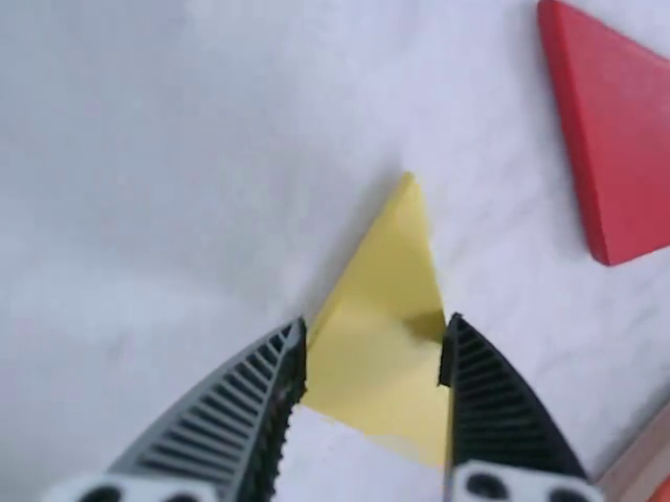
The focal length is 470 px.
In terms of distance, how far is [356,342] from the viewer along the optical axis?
0.414 ft

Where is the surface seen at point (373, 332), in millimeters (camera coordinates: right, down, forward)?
(10, 20, 125)

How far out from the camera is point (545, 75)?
0.120 m

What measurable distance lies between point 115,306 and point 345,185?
0.071m

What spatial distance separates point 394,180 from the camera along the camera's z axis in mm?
125

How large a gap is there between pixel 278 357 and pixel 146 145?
2.47 inches

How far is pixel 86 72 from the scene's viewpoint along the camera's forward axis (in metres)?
0.114

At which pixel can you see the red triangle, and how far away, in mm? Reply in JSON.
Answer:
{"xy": [612, 146], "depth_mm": 121}

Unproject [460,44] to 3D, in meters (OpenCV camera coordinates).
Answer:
(0.031, -0.052, 0.116)

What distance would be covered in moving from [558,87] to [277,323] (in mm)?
96

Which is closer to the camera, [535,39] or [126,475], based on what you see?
[126,475]

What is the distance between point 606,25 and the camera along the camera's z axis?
0.115 metres

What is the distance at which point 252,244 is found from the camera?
128 mm

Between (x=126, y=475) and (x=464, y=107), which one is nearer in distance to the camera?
(x=126, y=475)

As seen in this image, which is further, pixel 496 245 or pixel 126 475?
pixel 496 245

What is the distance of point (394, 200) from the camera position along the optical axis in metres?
0.123

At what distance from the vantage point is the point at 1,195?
0.396 ft

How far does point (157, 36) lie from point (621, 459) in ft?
0.591
